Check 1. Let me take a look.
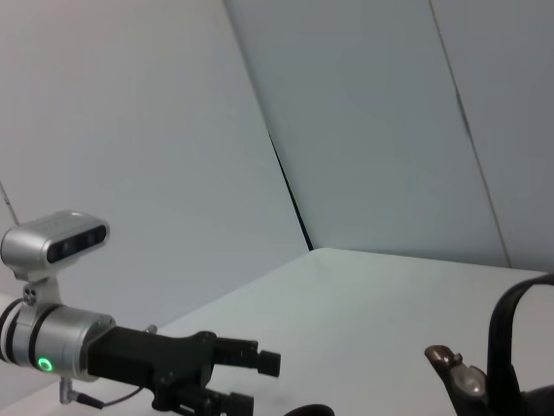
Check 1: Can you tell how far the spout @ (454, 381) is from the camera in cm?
around 32.6 cm

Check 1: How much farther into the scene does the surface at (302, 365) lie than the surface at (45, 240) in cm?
around 16.0 cm

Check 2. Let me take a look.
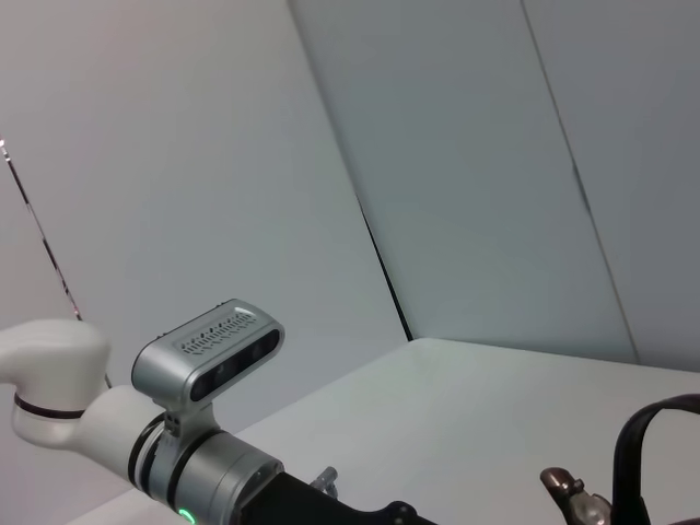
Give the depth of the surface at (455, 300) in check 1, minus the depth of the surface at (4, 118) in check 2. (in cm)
-13.1 cm

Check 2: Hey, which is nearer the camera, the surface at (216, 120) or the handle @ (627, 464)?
the handle @ (627, 464)

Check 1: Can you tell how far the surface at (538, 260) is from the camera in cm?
around 64.9 cm

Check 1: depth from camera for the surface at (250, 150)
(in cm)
around 96.7 cm

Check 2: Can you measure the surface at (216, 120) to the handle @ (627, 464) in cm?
around 73.5 cm

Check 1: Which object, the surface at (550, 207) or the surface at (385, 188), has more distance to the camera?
the surface at (385, 188)

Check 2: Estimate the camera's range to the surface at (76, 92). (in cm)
around 79.9 cm

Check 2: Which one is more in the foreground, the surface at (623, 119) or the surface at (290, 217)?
the surface at (623, 119)

